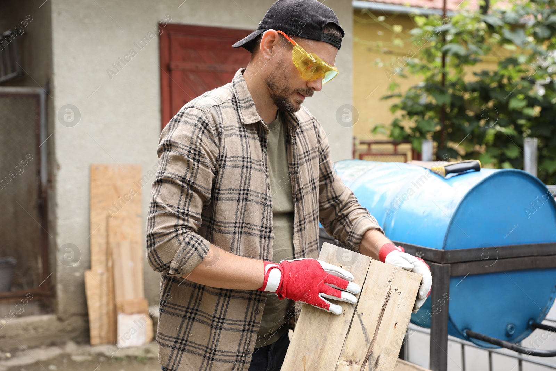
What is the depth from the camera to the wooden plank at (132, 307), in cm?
484.4
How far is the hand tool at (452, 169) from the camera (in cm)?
282.2
